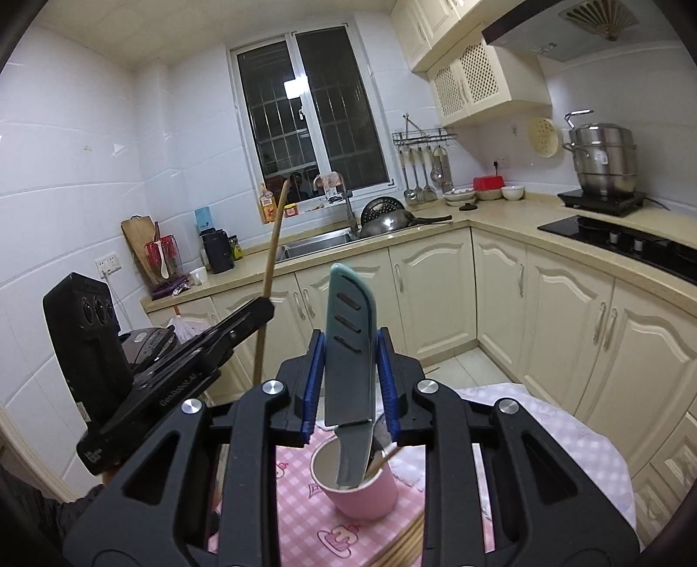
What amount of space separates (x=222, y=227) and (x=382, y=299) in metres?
1.102

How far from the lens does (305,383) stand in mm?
82

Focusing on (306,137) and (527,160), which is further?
(306,137)

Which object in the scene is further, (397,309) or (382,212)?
(382,212)

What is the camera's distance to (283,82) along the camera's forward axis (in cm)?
147.7

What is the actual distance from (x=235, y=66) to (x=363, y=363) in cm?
210.7

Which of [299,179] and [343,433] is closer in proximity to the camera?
[343,433]

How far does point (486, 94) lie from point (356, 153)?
934mm

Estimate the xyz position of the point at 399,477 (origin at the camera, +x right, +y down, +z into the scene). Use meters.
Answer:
(0.065, 0.278, 0.275)

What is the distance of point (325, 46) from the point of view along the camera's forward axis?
142.3 cm

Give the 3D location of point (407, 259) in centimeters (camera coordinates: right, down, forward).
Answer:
(26.1, -4.2, 121.7)

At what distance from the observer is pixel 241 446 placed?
0.053 m

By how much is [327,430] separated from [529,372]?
1.004 metres

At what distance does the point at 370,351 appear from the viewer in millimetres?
116

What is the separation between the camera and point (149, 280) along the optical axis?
3.831 ft

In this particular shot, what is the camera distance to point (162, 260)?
112.8 cm

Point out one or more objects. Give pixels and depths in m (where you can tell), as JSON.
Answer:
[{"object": "teal sheathed knife", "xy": [351, 340], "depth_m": 0.116}, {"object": "pink cup", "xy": [362, 489], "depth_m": 0.192}, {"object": "pink checked cloth", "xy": [296, 503]}]

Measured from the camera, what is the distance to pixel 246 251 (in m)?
1.638
